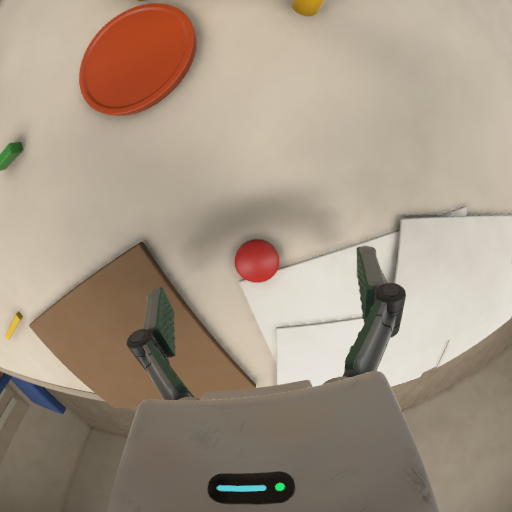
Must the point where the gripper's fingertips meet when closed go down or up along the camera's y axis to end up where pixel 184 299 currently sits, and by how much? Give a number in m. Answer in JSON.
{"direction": "down", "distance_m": 0.022}

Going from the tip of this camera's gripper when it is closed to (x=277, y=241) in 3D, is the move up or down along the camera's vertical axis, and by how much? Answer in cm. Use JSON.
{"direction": "up", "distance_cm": 3.0}

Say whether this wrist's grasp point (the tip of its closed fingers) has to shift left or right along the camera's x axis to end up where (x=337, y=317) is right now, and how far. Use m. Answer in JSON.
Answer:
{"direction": "right", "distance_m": 0.079}

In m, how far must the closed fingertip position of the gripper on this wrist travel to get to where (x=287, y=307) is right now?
0.063

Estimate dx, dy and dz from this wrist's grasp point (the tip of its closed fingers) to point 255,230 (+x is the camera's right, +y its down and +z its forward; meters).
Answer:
(-0.003, -0.039, 0.021)

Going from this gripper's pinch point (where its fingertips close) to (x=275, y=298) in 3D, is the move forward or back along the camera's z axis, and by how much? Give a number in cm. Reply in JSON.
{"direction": "forward", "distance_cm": 4.5}

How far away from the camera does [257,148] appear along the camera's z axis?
0.152 m

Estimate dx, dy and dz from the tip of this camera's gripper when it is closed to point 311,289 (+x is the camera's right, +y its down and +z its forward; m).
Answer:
(0.047, 0.011, 0.042)

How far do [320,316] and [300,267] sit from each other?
2.38 inches

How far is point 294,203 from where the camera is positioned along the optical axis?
0.170 m

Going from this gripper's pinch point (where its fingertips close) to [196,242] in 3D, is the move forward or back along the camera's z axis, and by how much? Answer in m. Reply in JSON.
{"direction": "forward", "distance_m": 0.025}

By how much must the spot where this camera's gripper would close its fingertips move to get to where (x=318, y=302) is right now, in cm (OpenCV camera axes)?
(5.6, 2.5, 4.8)

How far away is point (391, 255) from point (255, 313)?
0.139 metres

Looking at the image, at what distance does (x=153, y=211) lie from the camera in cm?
17.0

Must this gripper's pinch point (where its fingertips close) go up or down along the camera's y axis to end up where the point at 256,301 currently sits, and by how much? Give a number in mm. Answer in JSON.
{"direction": "down", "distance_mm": 22}

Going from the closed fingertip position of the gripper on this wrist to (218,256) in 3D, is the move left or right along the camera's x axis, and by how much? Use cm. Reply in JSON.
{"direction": "left", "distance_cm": 3.4}

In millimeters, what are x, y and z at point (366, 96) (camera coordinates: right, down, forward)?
(85, -123, 132)

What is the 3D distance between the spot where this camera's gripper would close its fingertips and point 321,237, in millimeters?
66

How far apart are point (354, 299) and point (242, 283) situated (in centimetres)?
10.9

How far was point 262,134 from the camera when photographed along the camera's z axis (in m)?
0.148
